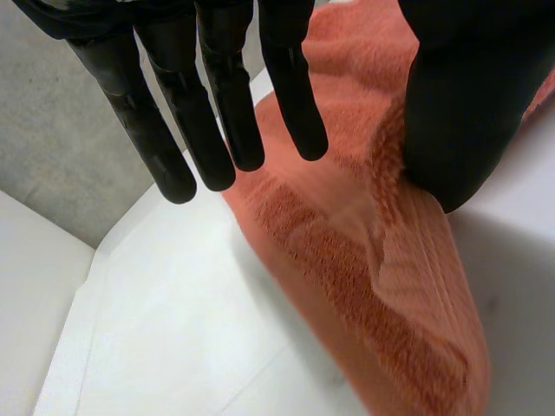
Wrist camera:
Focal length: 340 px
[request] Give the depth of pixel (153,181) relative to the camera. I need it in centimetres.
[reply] 63.5cm
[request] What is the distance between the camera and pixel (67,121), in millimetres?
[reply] 560mm
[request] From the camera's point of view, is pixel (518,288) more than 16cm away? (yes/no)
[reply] No
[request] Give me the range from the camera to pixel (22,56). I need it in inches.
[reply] 20.2in
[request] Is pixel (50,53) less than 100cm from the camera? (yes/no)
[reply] Yes
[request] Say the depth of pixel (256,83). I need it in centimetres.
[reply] 58.4cm
